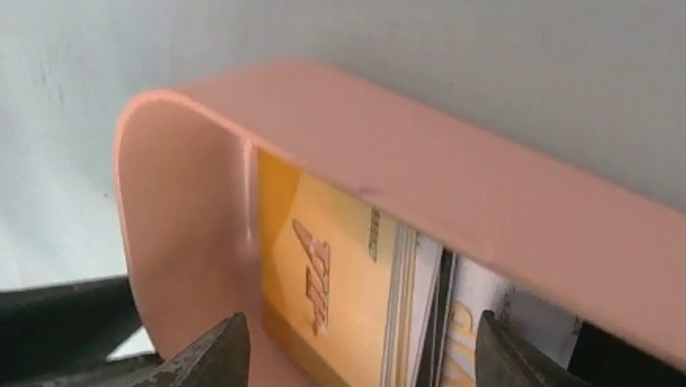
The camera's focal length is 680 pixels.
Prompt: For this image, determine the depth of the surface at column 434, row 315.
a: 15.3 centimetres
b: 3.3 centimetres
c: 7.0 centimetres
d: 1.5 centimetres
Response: a

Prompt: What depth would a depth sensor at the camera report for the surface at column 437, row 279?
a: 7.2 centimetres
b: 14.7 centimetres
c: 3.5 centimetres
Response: b

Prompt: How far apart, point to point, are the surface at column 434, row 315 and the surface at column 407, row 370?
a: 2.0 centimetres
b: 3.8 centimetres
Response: a

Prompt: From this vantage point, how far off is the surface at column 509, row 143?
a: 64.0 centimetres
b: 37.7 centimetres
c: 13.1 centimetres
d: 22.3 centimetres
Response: c

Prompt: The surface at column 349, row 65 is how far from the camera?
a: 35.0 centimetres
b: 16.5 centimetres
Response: b

